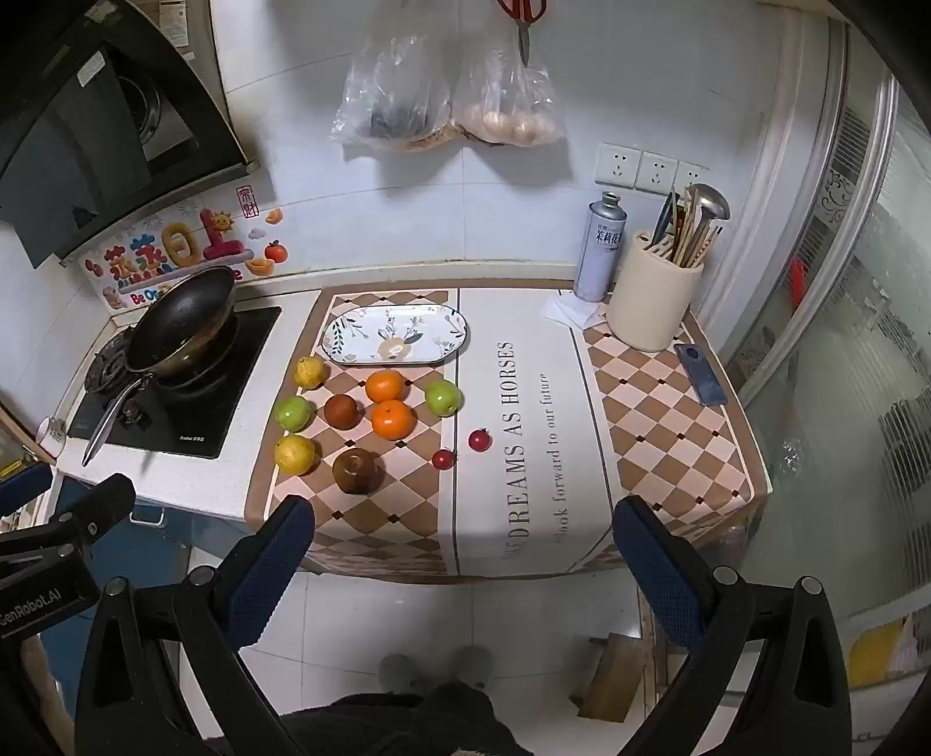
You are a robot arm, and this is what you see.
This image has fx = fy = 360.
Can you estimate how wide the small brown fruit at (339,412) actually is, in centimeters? Approximately 6.0 cm
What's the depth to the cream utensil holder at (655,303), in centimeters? Approximately 57.3 cm
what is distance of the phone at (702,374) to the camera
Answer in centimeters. Approximately 61.5 cm
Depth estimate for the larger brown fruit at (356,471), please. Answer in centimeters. Approximately 46.5 cm
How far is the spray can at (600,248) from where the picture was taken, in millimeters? Approximately 644 mm
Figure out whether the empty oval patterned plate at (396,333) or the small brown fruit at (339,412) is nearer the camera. The small brown fruit
